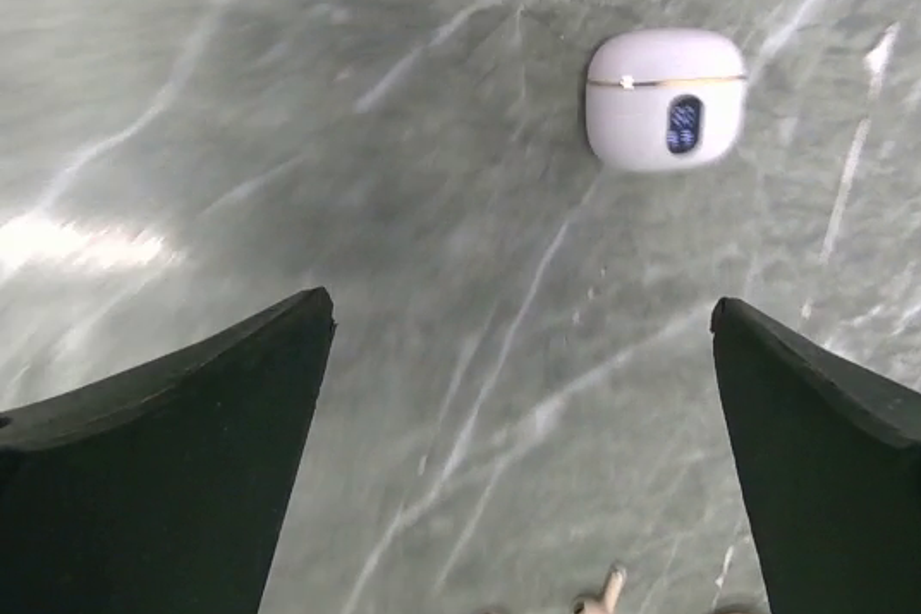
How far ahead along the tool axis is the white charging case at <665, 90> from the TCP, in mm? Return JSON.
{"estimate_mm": 81}
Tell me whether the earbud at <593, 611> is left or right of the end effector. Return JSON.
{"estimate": "right"}
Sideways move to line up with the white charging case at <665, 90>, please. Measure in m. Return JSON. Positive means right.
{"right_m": 0.041}
